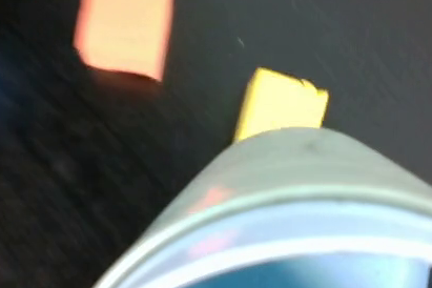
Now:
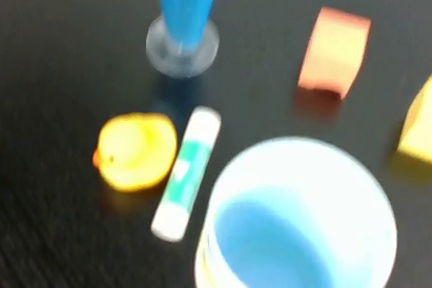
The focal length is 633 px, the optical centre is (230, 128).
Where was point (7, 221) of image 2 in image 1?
out of view
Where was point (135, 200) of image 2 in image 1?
out of view
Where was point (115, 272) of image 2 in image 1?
out of view
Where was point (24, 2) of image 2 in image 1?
out of view
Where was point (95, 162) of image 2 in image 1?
out of view
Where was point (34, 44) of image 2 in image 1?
out of view
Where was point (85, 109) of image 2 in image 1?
out of view
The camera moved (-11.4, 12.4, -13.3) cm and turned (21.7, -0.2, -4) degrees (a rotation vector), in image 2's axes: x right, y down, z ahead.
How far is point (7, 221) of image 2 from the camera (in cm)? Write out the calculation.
In image 1: out of view, so can't triangulate
Estimated depth ≈ 38.5 cm
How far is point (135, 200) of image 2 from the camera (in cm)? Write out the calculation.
In image 1: out of view, so can't triangulate
Estimated depth ≈ 40.2 cm
